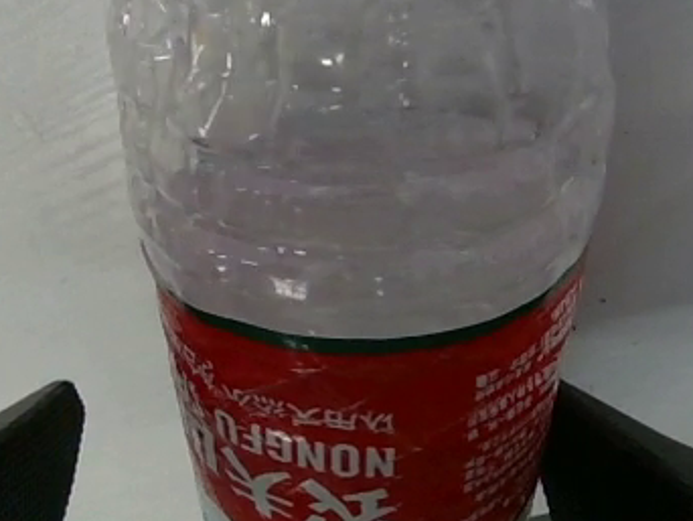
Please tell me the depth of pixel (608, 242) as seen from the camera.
about 14.9 cm
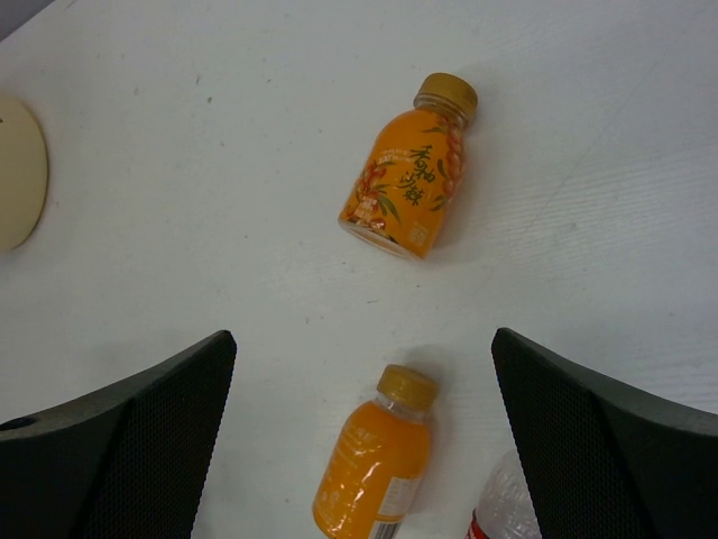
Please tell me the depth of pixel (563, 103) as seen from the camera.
about 28.6 cm
